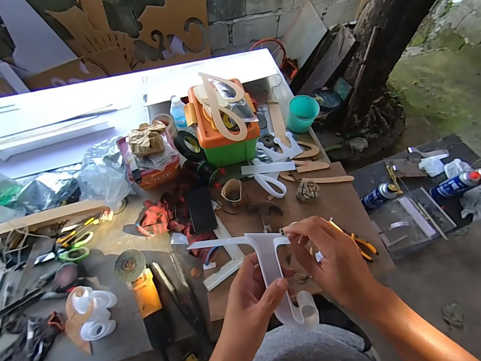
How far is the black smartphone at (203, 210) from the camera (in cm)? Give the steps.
Edge pixels: (196, 188), (206, 231)
Physical size across the view ≈ 15.5 cm
Size in pixels = √((206 − 196)² + (231 − 188)²) = 44 px
Focal length ≈ 220 px
Depth = focal length × physical size / size in pixels = 220 × 15.5 / 44 = 77.5 cm
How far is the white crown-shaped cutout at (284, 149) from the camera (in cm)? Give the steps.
Edge pixels: (256, 147), (292, 134)
Physical size across the view ≈ 16.2 cm
Size in pixels = √((292 − 256)² + (147 − 134)²) = 38 px
Depth = focal length × physical size / size in pixels = 220 × 16.2 / 38 = 93.8 cm
